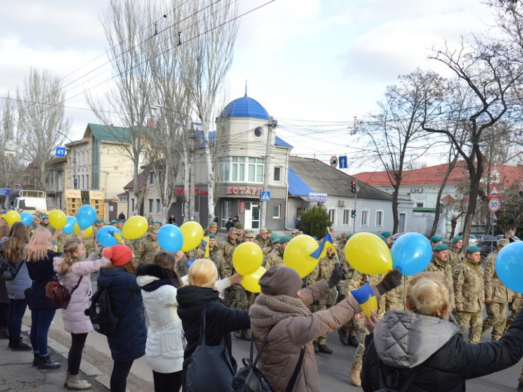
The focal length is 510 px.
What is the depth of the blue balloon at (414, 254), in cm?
346.1
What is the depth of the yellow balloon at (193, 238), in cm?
614.8
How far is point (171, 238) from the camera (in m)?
5.500
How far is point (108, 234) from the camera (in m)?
6.965
